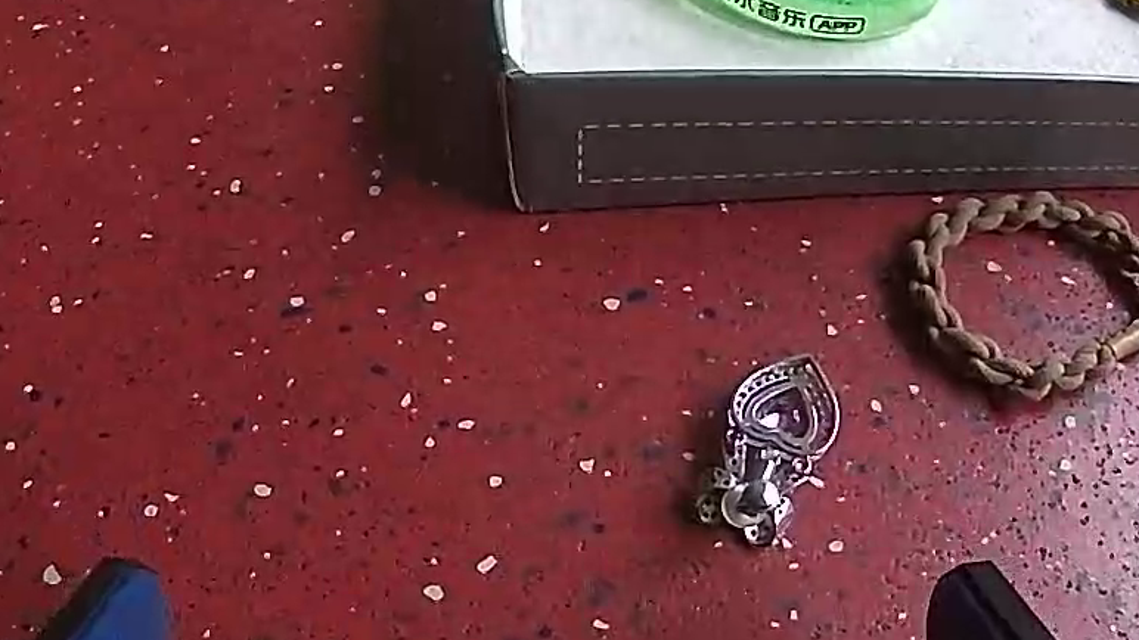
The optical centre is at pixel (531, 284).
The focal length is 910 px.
(1) Express the location of the silver heart pendant relative to the camera as a 3D vector in mm, with the axes being x right, y forward, z up.
Solution: [34, 140, -23]
